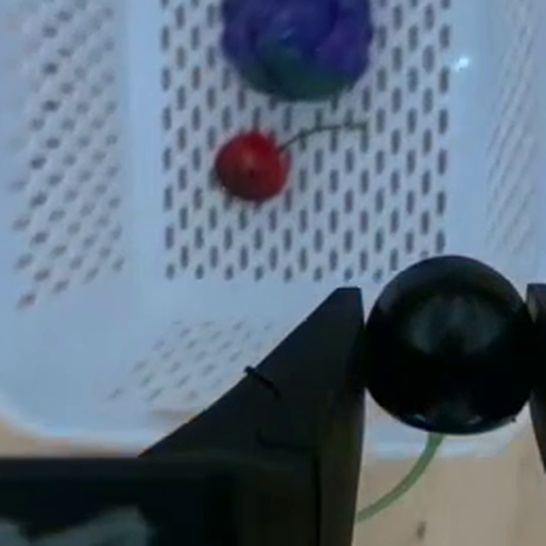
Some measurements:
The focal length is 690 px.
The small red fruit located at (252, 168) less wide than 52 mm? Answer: yes
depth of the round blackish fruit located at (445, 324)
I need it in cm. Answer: 9.6 cm
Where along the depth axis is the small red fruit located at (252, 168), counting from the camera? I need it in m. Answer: 0.234 m
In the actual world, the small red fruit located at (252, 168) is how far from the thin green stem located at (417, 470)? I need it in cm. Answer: 12.1 cm
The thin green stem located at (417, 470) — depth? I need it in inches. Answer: 9.5 in
